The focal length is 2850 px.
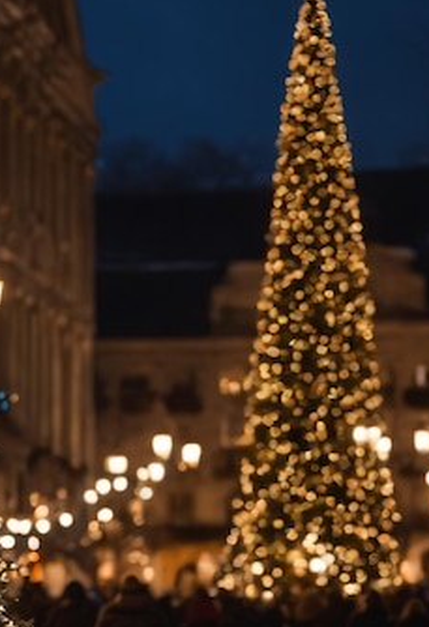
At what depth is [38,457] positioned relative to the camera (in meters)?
70.3

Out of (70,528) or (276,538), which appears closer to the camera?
(276,538)

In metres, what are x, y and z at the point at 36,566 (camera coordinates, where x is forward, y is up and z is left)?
(51.06, -4.53, 3.19)

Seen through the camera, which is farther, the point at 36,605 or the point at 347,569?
the point at 347,569

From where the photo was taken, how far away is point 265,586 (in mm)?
48322

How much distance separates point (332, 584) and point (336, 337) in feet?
14.1

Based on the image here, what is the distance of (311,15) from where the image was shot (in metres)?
49.4

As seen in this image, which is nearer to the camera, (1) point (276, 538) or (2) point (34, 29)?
(1) point (276, 538)

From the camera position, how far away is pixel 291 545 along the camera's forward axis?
48.5 meters

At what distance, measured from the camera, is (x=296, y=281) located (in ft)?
162

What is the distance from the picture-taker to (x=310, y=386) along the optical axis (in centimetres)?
4927

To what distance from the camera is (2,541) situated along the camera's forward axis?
714 inches

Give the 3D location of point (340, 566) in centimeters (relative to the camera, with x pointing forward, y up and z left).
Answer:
(4860, -432, -214)

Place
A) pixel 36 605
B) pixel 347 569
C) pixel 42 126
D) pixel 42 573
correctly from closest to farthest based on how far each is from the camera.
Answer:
pixel 36 605 → pixel 347 569 → pixel 42 573 → pixel 42 126

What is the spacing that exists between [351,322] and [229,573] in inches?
190

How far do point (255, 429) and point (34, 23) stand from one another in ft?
78.4

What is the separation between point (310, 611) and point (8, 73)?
3130cm

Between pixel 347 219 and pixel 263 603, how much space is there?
682cm

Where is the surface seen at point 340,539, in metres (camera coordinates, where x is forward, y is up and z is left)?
(48.57, -3.87, -2.14)

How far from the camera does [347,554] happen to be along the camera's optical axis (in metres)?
48.6

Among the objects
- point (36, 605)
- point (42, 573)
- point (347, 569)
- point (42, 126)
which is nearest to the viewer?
point (36, 605)

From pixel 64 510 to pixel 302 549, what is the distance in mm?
16782

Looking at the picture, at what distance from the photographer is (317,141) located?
4932 cm
